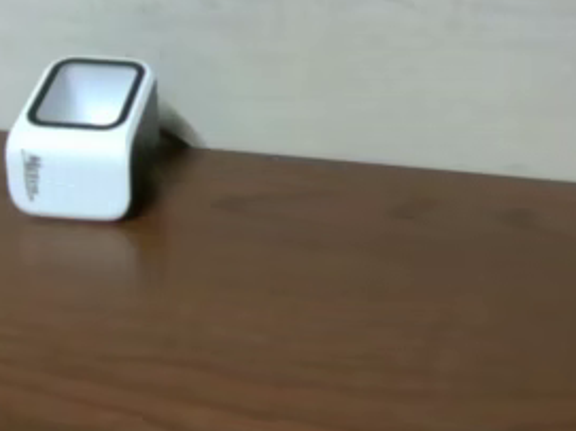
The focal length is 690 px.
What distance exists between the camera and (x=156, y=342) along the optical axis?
1.287ft

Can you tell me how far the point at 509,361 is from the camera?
382 millimetres

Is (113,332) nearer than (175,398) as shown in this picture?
No

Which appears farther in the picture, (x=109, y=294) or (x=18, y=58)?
(x=18, y=58)

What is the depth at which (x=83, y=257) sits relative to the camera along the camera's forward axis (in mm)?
472

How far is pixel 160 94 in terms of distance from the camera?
0.628 metres

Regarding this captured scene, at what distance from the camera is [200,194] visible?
0.563 metres

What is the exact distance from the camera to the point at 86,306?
0.423 meters

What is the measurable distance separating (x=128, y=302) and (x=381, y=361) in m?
0.159

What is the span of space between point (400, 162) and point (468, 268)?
0.571 feet

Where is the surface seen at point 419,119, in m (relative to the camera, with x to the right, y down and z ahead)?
(0.116, -0.083, 0.601)

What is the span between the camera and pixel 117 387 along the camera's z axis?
1.180ft

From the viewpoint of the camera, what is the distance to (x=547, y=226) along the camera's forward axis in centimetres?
52.8

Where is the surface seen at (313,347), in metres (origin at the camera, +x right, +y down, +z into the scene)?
(0.015, 0.076, 0.392)

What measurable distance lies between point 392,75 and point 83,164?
0.262 meters

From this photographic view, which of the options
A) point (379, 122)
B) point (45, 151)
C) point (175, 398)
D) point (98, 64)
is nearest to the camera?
point (175, 398)

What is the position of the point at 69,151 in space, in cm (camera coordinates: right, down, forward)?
(-15.0, -4.3, 49.1)

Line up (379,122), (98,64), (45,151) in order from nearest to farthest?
(45,151) → (98,64) → (379,122)

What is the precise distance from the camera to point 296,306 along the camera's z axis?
0.426m

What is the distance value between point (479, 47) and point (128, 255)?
32.5 centimetres

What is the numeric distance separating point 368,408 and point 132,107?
0.945ft

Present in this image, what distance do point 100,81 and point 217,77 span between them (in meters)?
0.111

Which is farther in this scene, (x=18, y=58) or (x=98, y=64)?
(x=18, y=58)
